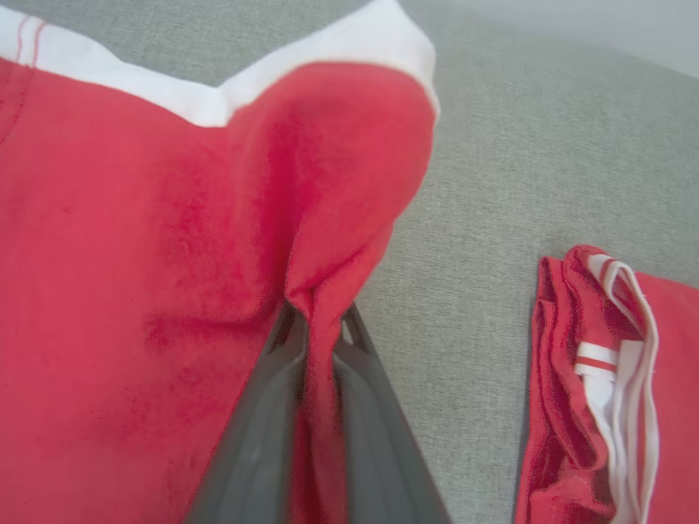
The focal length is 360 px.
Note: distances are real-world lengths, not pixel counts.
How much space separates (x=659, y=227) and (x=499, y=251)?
0.384ft

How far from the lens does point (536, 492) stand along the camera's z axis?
0.514 feet

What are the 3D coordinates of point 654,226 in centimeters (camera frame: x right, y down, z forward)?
(18.8, -2.2, 22.3)

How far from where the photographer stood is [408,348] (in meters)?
0.169

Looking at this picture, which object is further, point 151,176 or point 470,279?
point 470,279

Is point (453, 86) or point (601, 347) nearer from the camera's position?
point (601, 347)

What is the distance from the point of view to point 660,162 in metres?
0.242

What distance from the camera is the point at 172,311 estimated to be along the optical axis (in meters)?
0.130

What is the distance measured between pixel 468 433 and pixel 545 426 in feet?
0.121

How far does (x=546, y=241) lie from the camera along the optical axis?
0.201 m

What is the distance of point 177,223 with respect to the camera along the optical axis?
5.89 inches

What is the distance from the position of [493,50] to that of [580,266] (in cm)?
15.2

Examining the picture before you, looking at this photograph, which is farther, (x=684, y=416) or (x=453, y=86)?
(x=453, y=86)

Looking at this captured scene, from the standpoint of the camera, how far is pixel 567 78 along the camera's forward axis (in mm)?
247

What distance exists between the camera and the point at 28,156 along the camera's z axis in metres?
0.149

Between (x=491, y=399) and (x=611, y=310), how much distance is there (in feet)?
0.241

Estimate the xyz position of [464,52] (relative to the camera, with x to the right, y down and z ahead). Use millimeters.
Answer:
(72, -132, 234)
